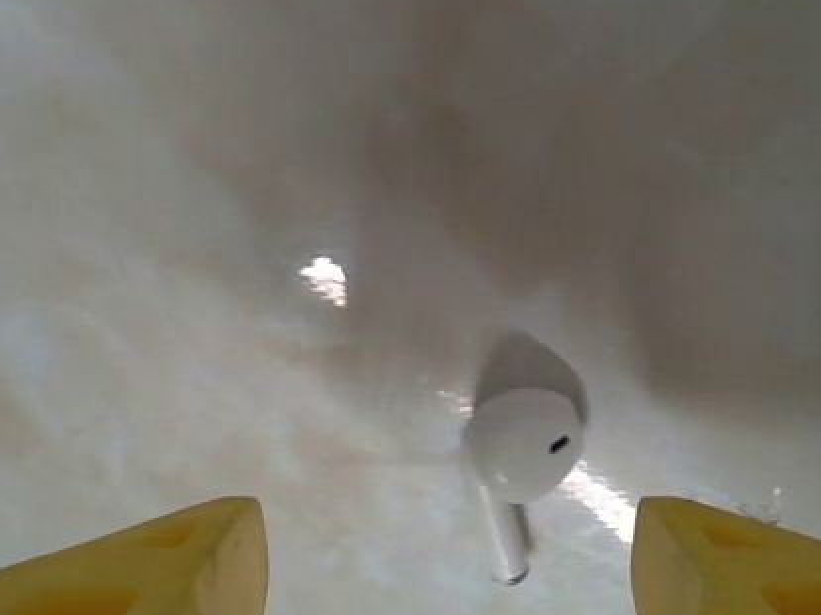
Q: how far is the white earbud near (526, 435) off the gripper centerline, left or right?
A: Around 0.4 in to the right.
